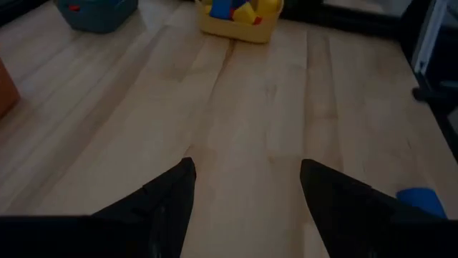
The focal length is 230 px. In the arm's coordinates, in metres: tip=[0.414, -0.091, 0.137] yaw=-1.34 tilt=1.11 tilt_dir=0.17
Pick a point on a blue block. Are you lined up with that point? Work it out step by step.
Blue block: pixel (420, 197)
Going straight down, the gripper lands at: (224, 253)
Offset right in the image: about 0.197 m
Offset up in the image: about 0.050 m
Image right, in the arm's axes = (cos(yaw), sin(yaw)) = (cos(-1.34), sin(-1.34)) = (0.229, -0.973)
Image up, in the arm's axes = (-sin(yaw), cos(yaw)) = (0.973, 0.229)
Move = offset right * image right + offset up * image up = 0.197 * (0.229, -0.973) + 0.050 * (0.973, 0.229) = (0.094, -0.180) m
Target = tip + move = (0.414, -0.091) + (0.094, -0.180) = (0.508, -0.271) m
Length of the move = sqrt(0.094^2 + (-0.180)^2) = 0.203 m
Lined up (within 0.02 m)? 0.203 >= 0.02, so no
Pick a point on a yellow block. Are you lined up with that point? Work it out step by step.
Yellow block: pixel (244, 15)
Going straight down, the gripper lands at: (224, 253)
Offset right in the image: about 0.021 m
Offset up in the image: about 0.367 m
Image right, in the arm's axes = (cos(yaw), sin(yaw)) = (cos(-1.34), sin(-1.34)) = (0.229, -0.973)
Image up, in the arm's axes = (-sin(yaw), cos(yaw)) = (0.973, 0.229)
Move = offset right * image right + offset up * image up = 0.021 * (0.229, -0.973) + 0.367 * (0.973, 0.229) = (0.362, 0.064) m
Target = tip + move = (0.414, -0.091) + (0.362, 0.064) = (0.776, -0.027) m
Length of the move = sqrt(0.362^2 + 0.064^2) = 0.368 m
Lined up (within 0.02 m)? 0.368 >= 0.02, so no
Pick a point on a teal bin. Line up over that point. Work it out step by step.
Teal bin: pixel (96, 16)
Going straight down, the gripper lands at: (224, 253)
Offset right in the image: about -0.226 m
Offset up in the image: about 0.338 m
Image right, in the arm's axes = (cos(yaw), sin(yaw)) = (cos(-1.34), sin(-1.34)) = (0.229, -0.973)
Image up, in the arm's axes = (-sin(yaw), cos(yaw)) = (0.973, 0.229)
Move = offset right * image right + offset up * image up = -0.226 * (0.229, -0.973) + 0.338 * (0.973, 0.229) = (0.277, 0.297) m
Target = tip + move = (0.414, -0.091) + (0.277, 0.297) = (0.691, 0.206) m
Length of the move = sqrt(0.277^2 + 0.297^2) = 0.406 m
Lined up before the move (within 0.02 m)? 0.406 >= 0.02, so no
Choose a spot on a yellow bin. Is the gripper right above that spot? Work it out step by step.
Yellow bin: pixel (252, 33)
Going straight down, the gripper lands at: (224, 253)
Offset right in the image: about 0.037 m
Offset up in the image: about 0.343 m
Image right, in the arm's axes = (cos(yaw), sin(yaw)) = (cos(-1.34), sin(-1.34)) = (0.229, -0.973)
Image up, in the arm's axes = (-sin(yaw), cos(yaw)) = (0.973, 0.229)
Move = offset right * image right + offset up * image up = 0.037 * (0.229, -0.973) + 0.343 * (0.973, 0.229) = (0.342, 0.043) m
Target = tip + move = (0.414, -0.091) + (0.342, 0.043) = (0.756, -0.048) m
Length of the move = sqrt(0.342^2 + 0.043^2) = 0.345 m
Lined up (within 0.02 m)? 0.345 >= 0.02, so no
